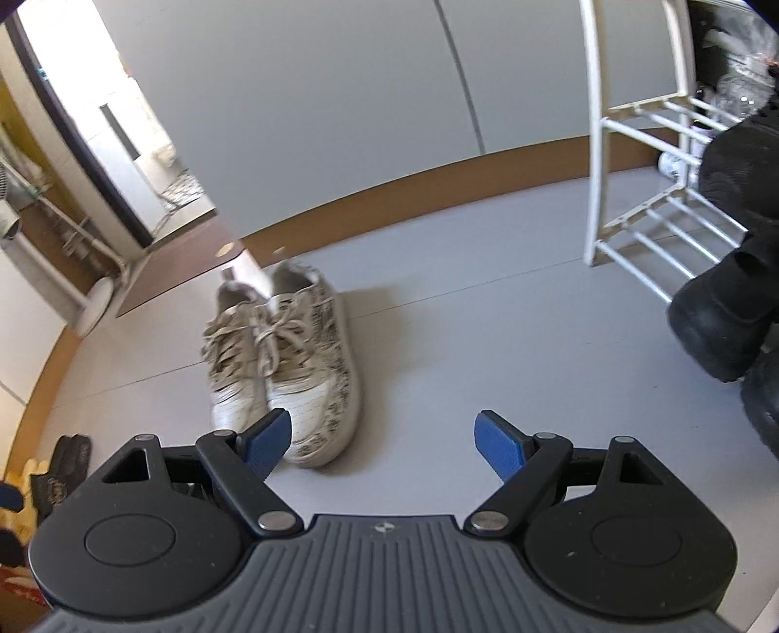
**Let's figure out how wide the cleaner white sneaker at [306, 363] is. [m]**
0.116

**what is distance between the white shoe rack at [675, 225] and the cleaner white sneaker at [306, 363]
[m]**
0.575

**What is the distance between the camera and the cleaner white sneaker at [306, 363] (m)?**
0.413

